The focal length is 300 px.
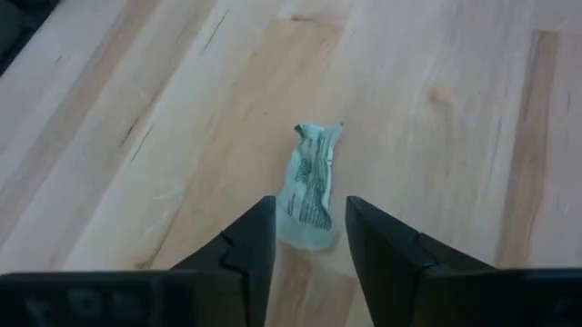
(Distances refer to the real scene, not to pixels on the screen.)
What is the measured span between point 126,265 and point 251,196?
0.066 m

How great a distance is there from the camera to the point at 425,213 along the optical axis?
0.118m

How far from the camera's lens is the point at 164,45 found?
18.8cm

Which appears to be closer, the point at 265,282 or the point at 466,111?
the point at 265,282

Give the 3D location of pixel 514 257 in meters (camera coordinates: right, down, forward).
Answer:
(0.081, 0.034, 0.106)

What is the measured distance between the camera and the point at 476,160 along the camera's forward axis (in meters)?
0.121

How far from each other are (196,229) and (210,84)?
3.21 inches

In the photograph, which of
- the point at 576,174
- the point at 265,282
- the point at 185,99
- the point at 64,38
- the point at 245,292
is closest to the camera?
the point at 245,292

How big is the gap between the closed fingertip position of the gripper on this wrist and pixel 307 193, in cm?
1.8

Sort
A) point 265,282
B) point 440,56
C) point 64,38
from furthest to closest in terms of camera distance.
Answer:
point 64,38, point 440,56, point 265,282

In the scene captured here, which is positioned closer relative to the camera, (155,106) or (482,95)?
(482,95)

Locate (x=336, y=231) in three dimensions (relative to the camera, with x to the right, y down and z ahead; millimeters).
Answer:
(20, 28, 121)

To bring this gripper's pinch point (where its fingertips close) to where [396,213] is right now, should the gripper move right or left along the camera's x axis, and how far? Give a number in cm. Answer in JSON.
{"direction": "right", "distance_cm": 3.3}

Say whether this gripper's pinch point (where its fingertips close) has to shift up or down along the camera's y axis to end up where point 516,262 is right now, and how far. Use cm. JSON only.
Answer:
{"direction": "down", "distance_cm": 1.8}

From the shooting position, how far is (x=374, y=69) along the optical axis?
148mm

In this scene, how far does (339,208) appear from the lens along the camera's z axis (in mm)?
125

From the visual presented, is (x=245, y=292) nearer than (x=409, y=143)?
Yes

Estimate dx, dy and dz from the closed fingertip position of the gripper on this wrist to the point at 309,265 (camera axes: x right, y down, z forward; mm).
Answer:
(-2, 23, 10)

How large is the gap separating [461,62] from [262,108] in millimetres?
99

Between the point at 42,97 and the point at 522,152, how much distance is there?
271 mm

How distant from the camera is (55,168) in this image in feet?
0.552

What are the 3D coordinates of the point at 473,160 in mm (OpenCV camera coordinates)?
(76, -1, 122)

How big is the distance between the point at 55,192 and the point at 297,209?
13.7 centimetres

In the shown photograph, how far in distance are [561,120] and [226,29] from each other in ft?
0.572

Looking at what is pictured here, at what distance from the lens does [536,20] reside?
14.0 cm

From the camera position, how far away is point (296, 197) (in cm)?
12.7

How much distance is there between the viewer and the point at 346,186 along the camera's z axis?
0.422 ft
